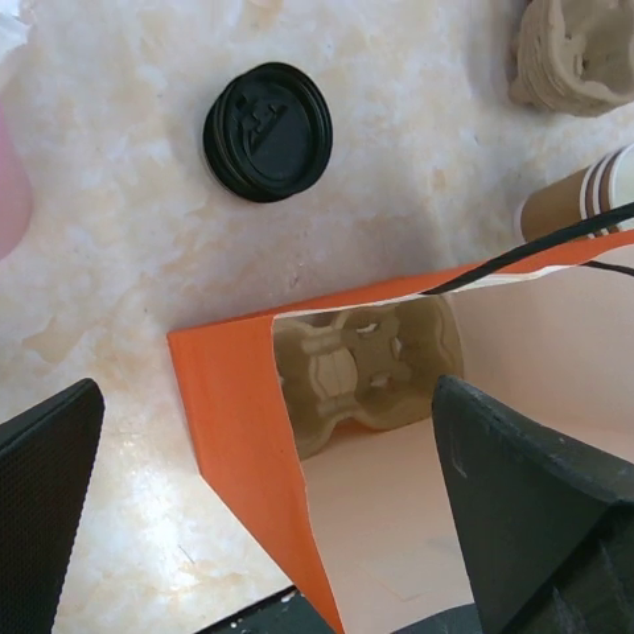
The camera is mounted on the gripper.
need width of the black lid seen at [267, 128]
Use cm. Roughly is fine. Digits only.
10

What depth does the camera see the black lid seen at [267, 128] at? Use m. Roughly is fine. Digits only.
0.42

